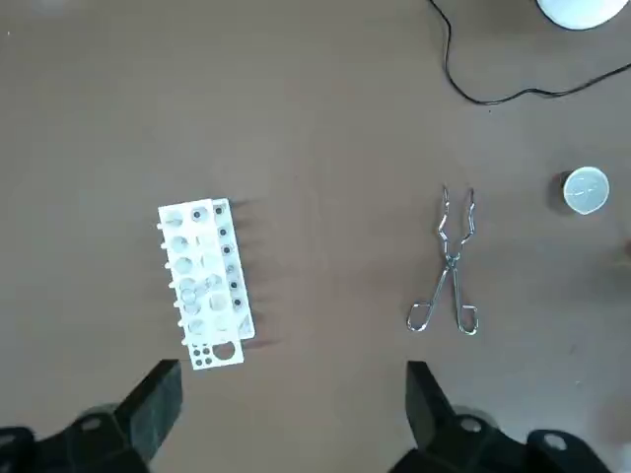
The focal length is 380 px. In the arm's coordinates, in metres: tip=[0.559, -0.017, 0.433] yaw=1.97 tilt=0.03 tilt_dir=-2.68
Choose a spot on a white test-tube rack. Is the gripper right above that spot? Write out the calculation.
White test-tube rack: pixel (206, 283)
Spot straight below the gripper: (317, 246)
Offset right in the image ≈ -0.142 m
Offset up in the image ≈ -0.036 m
Image right, in the arm's axes = (cos(yaw), sin(yaw)) = (cos(1.97), sin(1.97)) = (-0.389, 0.921)
Image up, in the arm's axes = (-sin(yaw), cos(yaw)) = (-0.921, -0.389)
Move = offset right × image right + offset up × image up = -0.142 × (-0.389, 0.921) + (-0.036) × (-0.921, -0.389) = (0.088, -0.117) m
Goal = tip + move = (0.559, -0.017) + (0.088, -0.117) = (0.647, -0.134) m
Distance to move = √(0.088² + (-0.117)²) = 0.146 m
Lined up (within 0.02 m)? 0.146 ≥ 0.02, so no
